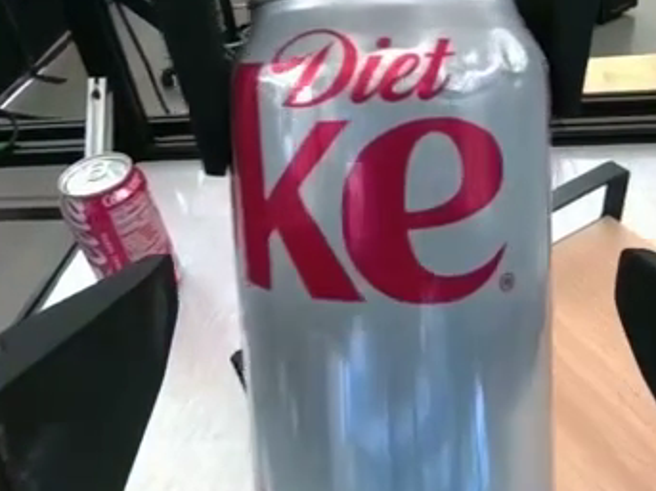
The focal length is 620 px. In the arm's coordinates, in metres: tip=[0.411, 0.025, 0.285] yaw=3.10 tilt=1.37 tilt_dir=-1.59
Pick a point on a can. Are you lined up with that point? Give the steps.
Can: at (391, 224)
Spot straight below the gripper: (400, 288)
Gap right in the image: about -0.001 m
Gap up in the image: about 0.000 m
Image right, in the arm's axes = (cos(yaw), sin(yaw)) = (cos(3.10), sin(3.10)) = (-0.999, 0.042)
Image up, in the arm's axes = (-sin(yaw), cos(yaw)) = (-0.042, -0.999)
Move = gap right * image right + gap up * image up = -0.001 * (-0.999, 0.042) + 0.000 * (-0.042, -0.999) = (0.001, 0.000) m
New position = tip + move = (0.411, 0.025) + (0.001, 0.000) = (0.412, 0.025) m
Distance to move = sqrt(0.001^2 + 0.000^2) = 0.001 m
Lined up (within 0.02 m)? 0.001 < 0.02, so yes
